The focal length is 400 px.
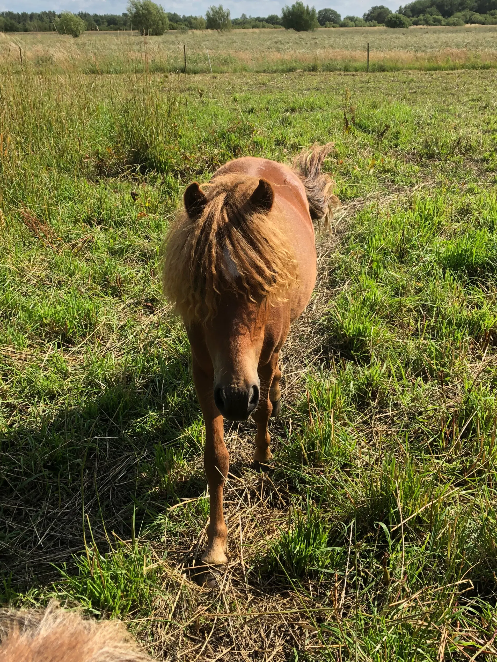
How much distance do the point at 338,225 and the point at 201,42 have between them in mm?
44698

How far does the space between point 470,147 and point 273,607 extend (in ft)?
25.1

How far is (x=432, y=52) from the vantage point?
26.9m

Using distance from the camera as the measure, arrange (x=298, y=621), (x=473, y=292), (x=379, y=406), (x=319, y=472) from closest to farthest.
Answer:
(x=298, y=621)
(x=319, y=472)
(x=379, y=406)
(x=473, y=292)

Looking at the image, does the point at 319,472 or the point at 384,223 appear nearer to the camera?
the point at 319,472

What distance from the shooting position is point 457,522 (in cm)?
177

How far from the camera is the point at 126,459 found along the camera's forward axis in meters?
2.49

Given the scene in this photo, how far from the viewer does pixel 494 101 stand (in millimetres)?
10148

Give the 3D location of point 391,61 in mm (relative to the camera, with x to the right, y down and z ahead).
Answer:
(6953, -13094, 19250)

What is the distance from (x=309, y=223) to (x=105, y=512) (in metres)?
2.68

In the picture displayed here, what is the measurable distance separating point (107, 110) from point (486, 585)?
285 inches

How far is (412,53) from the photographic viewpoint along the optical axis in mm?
23406

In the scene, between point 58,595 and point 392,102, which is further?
point 392,102

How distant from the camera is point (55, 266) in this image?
3.87m

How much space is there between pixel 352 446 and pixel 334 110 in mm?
9674

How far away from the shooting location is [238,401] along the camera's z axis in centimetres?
153

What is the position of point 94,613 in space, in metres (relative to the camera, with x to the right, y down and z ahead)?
(-0.66, 1.21, 1.70)

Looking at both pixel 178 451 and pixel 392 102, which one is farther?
pixel 392 102

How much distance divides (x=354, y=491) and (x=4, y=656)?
5.67ft

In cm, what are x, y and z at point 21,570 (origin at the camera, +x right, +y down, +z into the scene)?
(-112, 118, 195)

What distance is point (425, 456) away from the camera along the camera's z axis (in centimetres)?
226

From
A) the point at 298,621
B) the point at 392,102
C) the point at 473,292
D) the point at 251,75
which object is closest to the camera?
the point at 298,621

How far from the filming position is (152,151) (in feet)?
18.6
